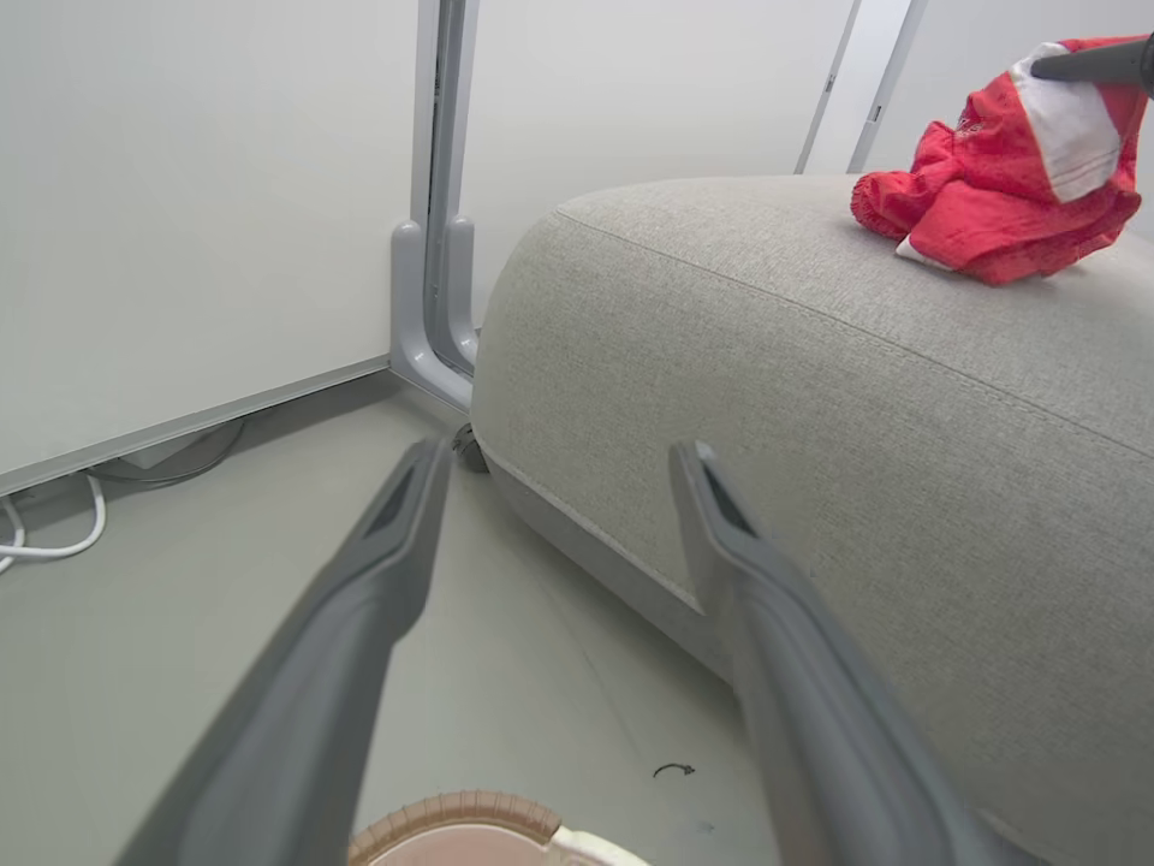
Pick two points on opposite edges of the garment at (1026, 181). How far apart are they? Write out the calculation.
Real span ≈ 11.8 cm
Endpoints: (969, 98), (1079, 257)
Span in pixels = sqrt((1079 - 969)^2 + (257 - 98)^2) = 193 px
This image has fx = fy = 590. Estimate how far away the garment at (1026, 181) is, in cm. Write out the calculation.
Distance from the camera = focal length * real span / span in pixels = 590 * 11.8 / 193 = 36.1 cm
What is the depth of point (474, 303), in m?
0.81
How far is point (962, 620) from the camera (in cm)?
29.4
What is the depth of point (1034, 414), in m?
0.27
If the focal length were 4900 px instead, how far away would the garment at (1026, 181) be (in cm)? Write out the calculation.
Distance from the camera = focal length * real span / span in pixels = 4900 * 11.8 / 193 = 299.6 cm
